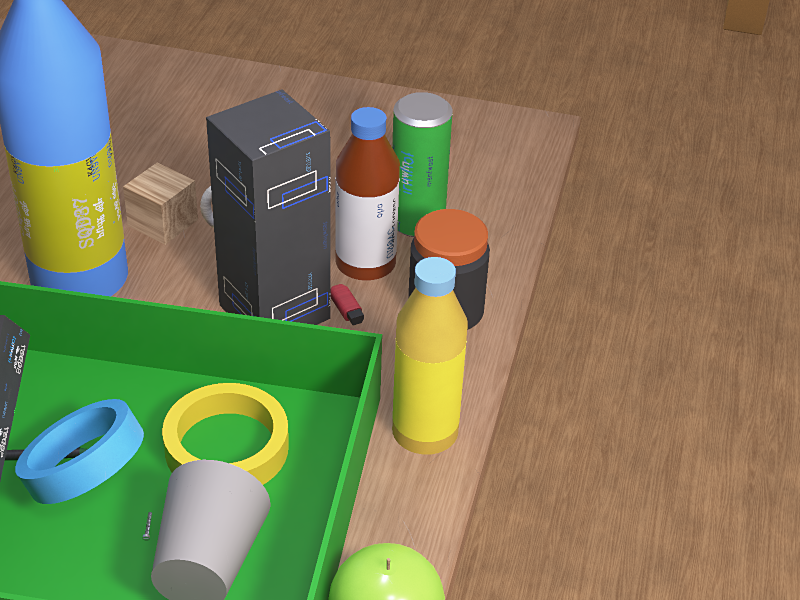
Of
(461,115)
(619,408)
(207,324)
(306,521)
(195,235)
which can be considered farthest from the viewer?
(619,408)

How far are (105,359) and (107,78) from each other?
1.438 ft

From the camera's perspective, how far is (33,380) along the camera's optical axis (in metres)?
1.199

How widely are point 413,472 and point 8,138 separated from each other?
426 millimetres

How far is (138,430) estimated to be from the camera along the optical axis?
1.084 meters

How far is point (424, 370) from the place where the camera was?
109.2 cm

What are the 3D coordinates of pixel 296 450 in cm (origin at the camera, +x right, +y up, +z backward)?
(-8.3, -12.1, -115.1)

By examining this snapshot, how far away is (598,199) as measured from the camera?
241.7 cm

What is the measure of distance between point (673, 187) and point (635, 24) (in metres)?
0.527

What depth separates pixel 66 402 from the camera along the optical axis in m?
1.182

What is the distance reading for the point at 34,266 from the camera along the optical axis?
4.119ft

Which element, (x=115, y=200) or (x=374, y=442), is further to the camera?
(x=115, y=200)

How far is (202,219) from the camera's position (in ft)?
4.491

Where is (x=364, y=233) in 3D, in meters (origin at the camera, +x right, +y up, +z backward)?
(-0.032, 0.059, -1.274)

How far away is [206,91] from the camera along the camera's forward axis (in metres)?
1.529

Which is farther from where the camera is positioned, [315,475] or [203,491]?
[315,475]

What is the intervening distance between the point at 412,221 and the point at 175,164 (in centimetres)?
26.0
